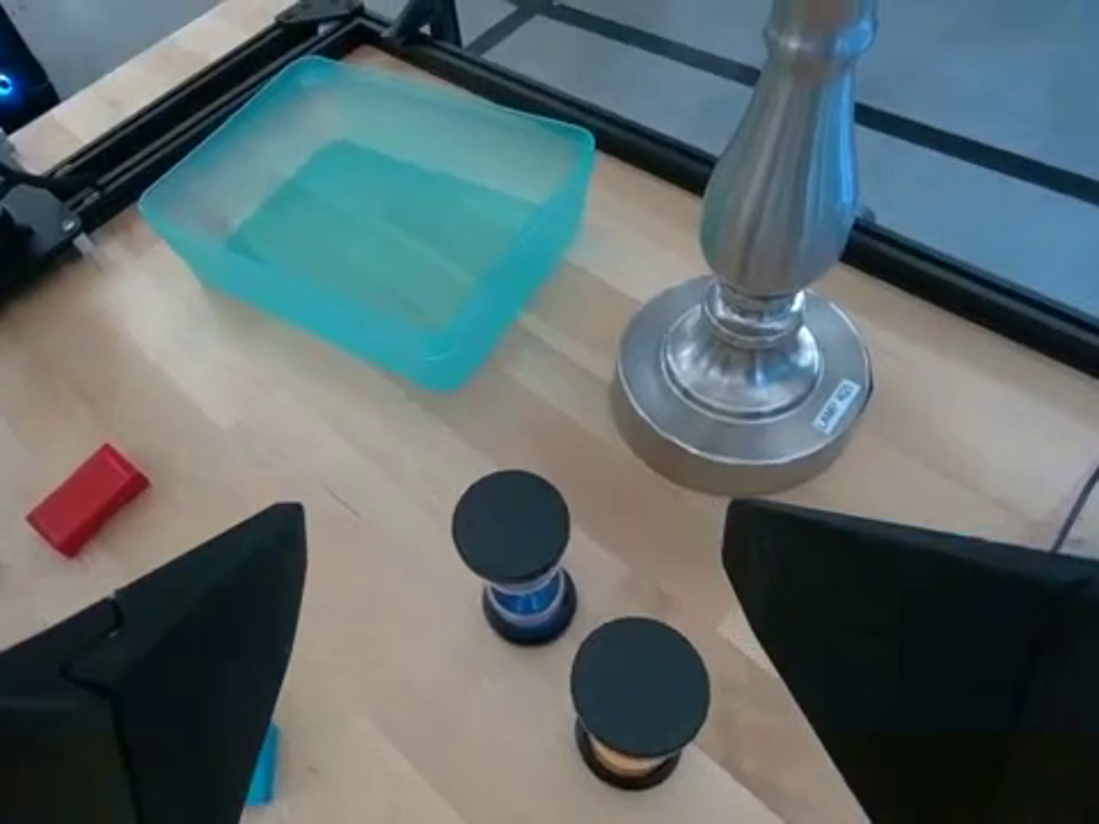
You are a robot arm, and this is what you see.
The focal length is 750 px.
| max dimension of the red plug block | 59 millimeters |
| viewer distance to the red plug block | 435 millimeters |
